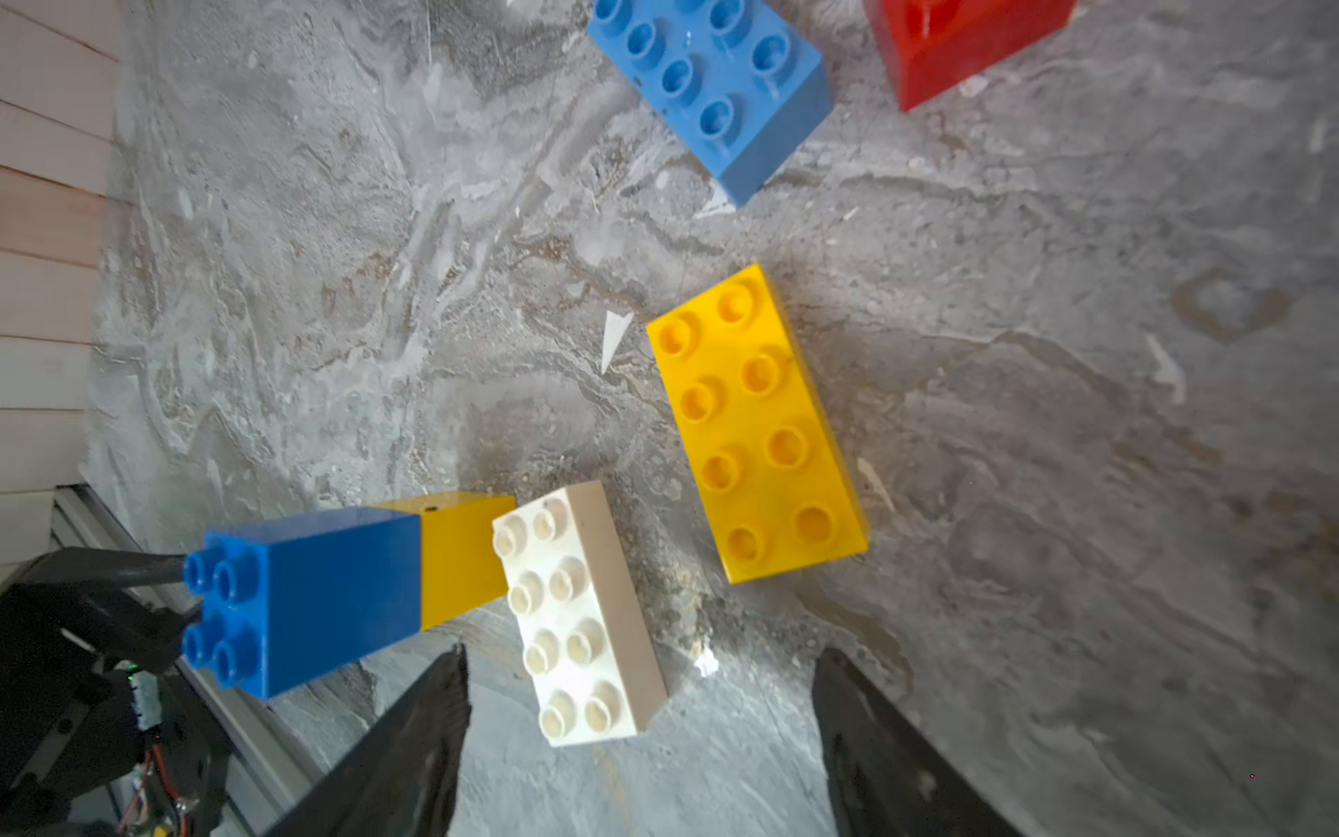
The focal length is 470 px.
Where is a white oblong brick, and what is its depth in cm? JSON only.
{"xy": [579, 615], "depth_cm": 13.0}
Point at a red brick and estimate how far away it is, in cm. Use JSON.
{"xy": [956, 44], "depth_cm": 9.5}
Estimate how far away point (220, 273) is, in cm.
29.2
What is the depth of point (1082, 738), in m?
0.094
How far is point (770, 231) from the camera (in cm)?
12.7
